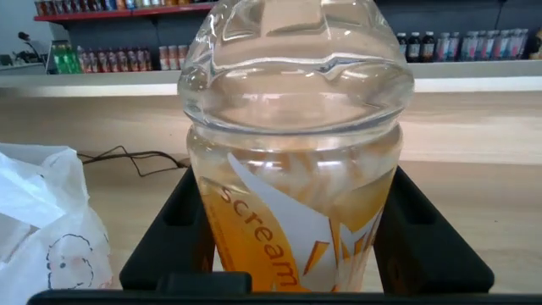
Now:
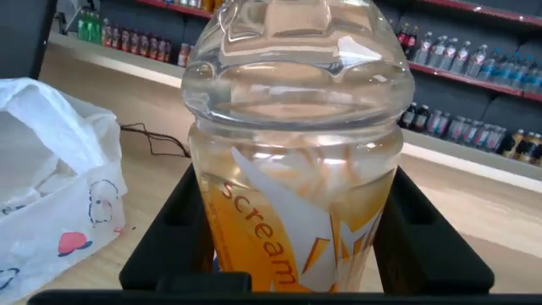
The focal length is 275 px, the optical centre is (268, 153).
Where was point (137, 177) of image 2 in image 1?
[125, 208]
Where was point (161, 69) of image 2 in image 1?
[117, 82]
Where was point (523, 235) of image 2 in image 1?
out of view
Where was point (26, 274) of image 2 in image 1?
out of view
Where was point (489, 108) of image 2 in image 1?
[502, 11]
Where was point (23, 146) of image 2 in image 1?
out of view
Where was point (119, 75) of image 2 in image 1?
[83, 102]
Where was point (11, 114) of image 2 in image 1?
out of view
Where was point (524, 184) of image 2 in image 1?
out of view
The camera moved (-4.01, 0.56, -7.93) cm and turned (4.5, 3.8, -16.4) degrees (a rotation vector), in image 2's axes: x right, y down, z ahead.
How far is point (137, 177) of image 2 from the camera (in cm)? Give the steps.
Same point in image 1: (125, 208)
Lens distortion: small
Corrected for the turn = (125, 208) rotated by (-4.5, -3.8, 16.4) degrees = (85, 185)
Shift in x = 85 - 137 = -52 px
Pixels from centre = 85 - 268 = -183 px
Depth = (focal length · move right - pixels from centre · move ahead) / shift = (275 · (-4.01) - (-183) · (-7.93)) / (-52) = (-1102.75 - 1451.19) / (-52) = -2553.94 / (-52) = 49.1 cm
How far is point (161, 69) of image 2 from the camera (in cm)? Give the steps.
Same point in image 1: (117, 82)
Lens distortion: small
Corrected for the turn = (117, 82) rotated by (-4.5, -3.8, 16.4) degrees = (120, 60)
Shift in x = 120 - 161 = -41 px
Pixels from centre = 120 - 268 = -148 px
Depth = (focal length · move right - pixels from centre · move ahead) / shift = (275 · (-4.01) - (-148) · (-7.93)) / (-41) = (-1102.75 - 1173.64) / (-41) = -2276.39 / (-41) = 55.5 cm
